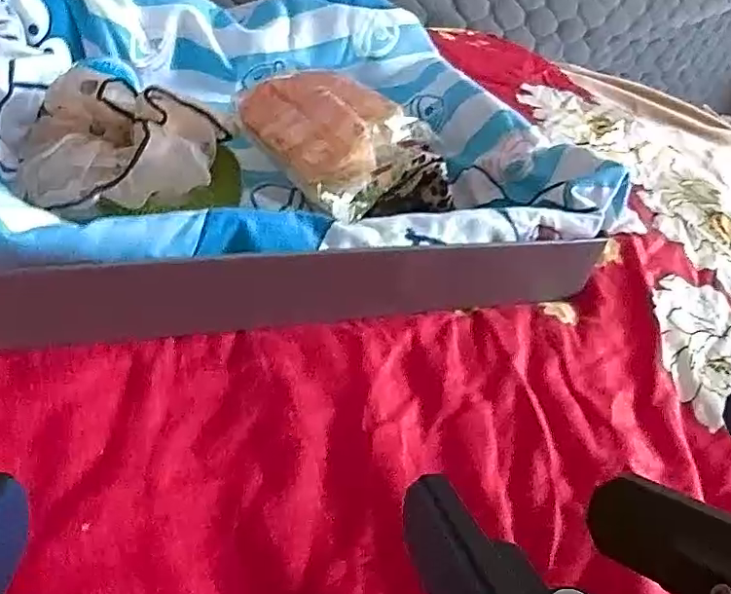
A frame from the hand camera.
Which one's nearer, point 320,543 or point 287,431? point 320,543
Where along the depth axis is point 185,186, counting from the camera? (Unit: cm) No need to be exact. about 23 cm
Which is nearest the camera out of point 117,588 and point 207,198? point 117,588
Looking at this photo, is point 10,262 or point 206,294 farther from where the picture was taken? point 206,294
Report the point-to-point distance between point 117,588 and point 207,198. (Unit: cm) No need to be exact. about 16 cm
